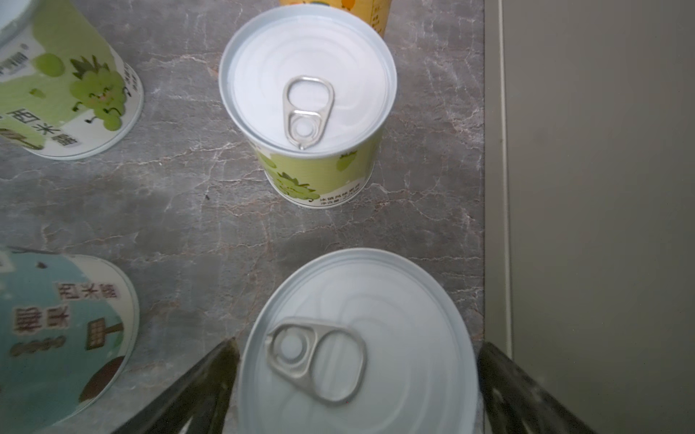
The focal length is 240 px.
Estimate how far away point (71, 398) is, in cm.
10.1
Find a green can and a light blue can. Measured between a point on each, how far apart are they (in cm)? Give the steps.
Green can: at (307, 67), depth ~ 10.7 cm
Light blue can: at (68, 299), depth ~ 9.8 cm
Gap in the image plane ~ 13.3 cm
Depth gap = 10.7 - 9.8 = 0.9 cm
Distance = sqrt(gap in the image plane**2 + depth gap**2) = sqrt(13.3**2 + 0.9**2) = 13.3 cm
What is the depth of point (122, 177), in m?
0.146
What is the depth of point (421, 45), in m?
0.195
